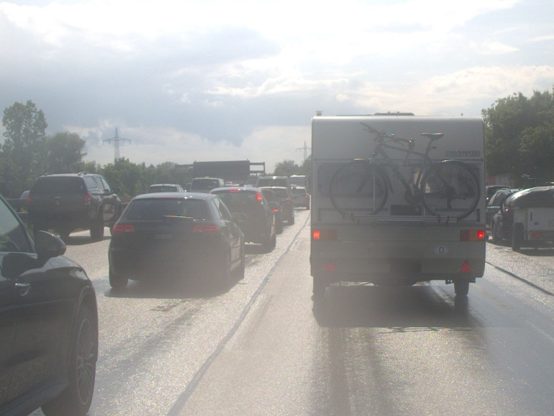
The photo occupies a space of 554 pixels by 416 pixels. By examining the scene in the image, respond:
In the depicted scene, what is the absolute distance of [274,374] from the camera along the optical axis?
402 inches

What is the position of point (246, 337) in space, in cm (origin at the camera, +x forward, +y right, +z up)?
(1256, -30, -128)

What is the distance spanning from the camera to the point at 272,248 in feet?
93.8

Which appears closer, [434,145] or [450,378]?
[450,378]

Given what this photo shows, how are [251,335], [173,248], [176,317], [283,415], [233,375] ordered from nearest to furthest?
[283,415]
[233,375]
[251,335]
[176,317]
[173,248]

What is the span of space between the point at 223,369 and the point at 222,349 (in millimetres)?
1141

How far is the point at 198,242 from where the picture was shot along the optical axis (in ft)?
57.0

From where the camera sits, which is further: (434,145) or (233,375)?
(434,145)

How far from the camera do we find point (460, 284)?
15551 mm

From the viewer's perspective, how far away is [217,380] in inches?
389

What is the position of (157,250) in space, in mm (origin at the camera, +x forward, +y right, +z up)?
(17353, -1655, -588)

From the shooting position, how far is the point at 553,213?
27591mm

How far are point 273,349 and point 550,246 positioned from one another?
20.0 metres

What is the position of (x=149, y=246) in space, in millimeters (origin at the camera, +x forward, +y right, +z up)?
(17391, -1774, -534)

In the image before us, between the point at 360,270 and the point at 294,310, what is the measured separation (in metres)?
0.95

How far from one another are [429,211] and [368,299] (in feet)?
4.18

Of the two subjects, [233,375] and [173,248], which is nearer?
[233,375]

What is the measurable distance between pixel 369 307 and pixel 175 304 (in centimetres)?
259

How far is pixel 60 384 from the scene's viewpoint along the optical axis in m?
7.03

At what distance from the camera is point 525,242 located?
1125 inches

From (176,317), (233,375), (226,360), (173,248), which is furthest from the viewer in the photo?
(173,248)

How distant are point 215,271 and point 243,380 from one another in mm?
7893

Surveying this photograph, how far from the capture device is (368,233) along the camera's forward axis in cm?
1506
